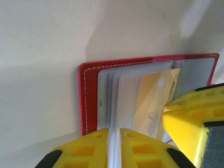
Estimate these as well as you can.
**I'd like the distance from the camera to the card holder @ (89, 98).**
The camera is 84 mm from the card holder @ (89, 98).

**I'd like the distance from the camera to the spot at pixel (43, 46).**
The camera is 66 mm from the spot at pixel (43, 46).

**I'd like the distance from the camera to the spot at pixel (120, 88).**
The camera is 87 mm from the spot at pixel (120, 88).

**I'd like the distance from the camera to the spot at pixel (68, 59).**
The camera is 74 mm from the spot at pixel (68, 59).

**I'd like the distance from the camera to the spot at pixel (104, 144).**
The camera is 69 mm from the spot at pixel (104, 144).

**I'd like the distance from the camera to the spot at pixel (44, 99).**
The camera is 74 mm from the spot at pixel (44, 99).

